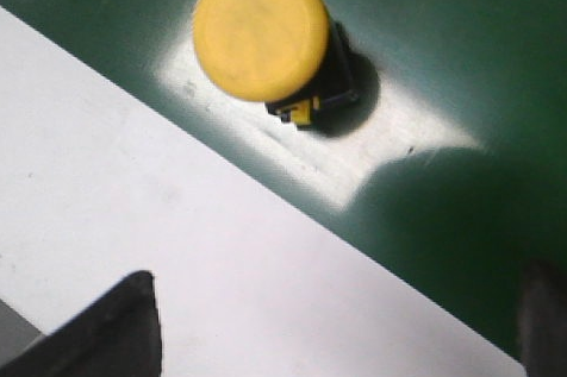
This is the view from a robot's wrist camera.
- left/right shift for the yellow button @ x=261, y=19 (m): left: 0.024
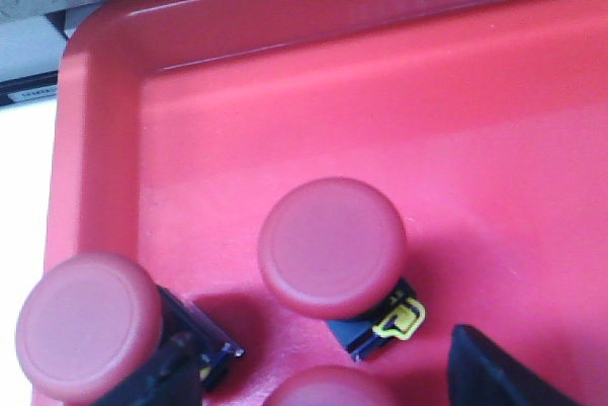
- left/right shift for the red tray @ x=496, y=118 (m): right: 0.072
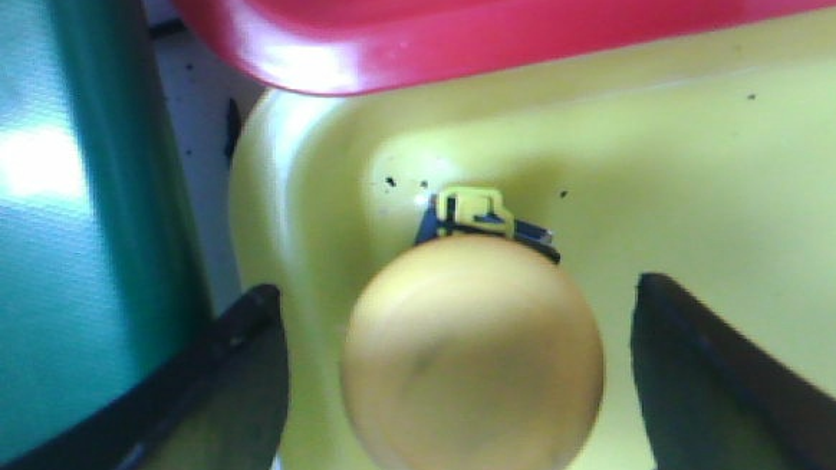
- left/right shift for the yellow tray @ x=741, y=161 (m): right: 0.067
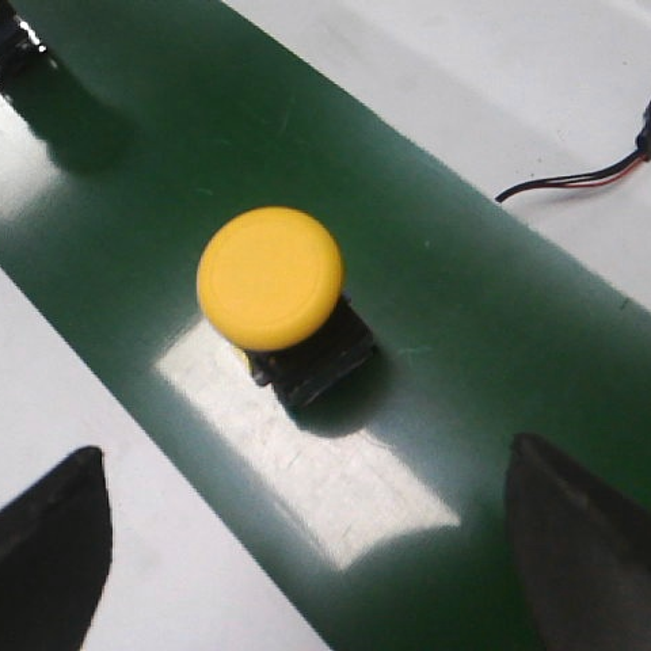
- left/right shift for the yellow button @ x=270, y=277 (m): left: 0.012
